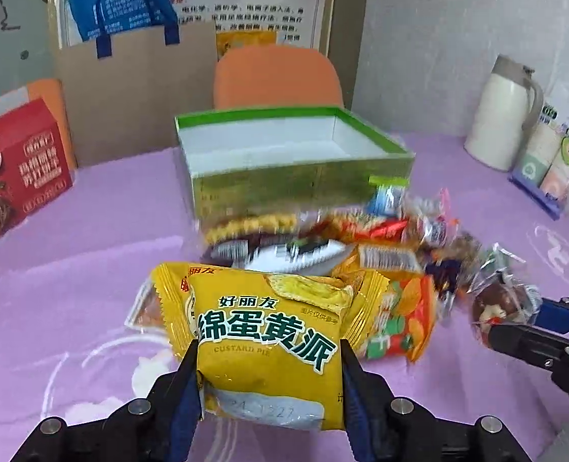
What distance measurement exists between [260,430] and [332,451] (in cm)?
5.0

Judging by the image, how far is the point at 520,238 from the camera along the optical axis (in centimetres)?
37.8

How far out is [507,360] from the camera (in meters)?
0.220

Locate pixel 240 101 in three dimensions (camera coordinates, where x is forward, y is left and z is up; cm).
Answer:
(72.3, 10.4, 32.4)

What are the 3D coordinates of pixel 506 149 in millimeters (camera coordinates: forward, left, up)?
(548, -490, 196)

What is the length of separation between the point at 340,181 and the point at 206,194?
152 millimetres

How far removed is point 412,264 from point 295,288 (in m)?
0.150

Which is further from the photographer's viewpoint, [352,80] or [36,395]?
[352,80]

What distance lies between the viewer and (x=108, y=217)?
33.8cm

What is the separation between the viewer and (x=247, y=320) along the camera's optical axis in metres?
0.106

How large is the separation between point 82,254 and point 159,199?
0.399 ft

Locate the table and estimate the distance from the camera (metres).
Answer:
(57, 266), 0.267 metres

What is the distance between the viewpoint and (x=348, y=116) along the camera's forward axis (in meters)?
0.494

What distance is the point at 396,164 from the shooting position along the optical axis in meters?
0.369

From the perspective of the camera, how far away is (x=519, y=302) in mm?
148

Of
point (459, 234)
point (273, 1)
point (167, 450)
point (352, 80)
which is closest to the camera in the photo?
point (167, 450)

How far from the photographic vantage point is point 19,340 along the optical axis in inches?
7.57

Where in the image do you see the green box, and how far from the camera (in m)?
[295, 165], 0.318 m

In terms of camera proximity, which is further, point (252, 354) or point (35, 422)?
point (35, 422)
